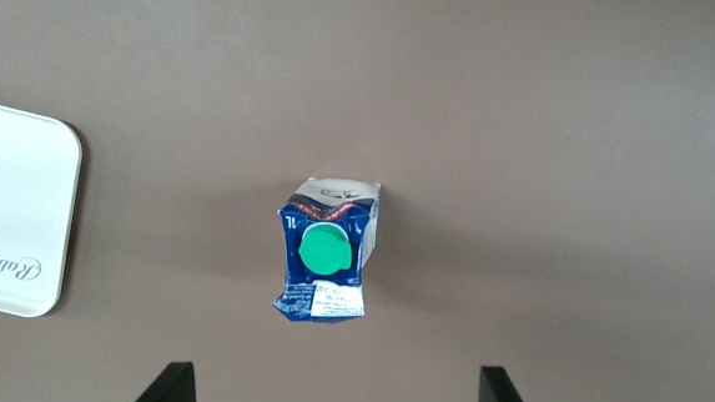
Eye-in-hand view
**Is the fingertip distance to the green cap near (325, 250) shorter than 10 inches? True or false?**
true

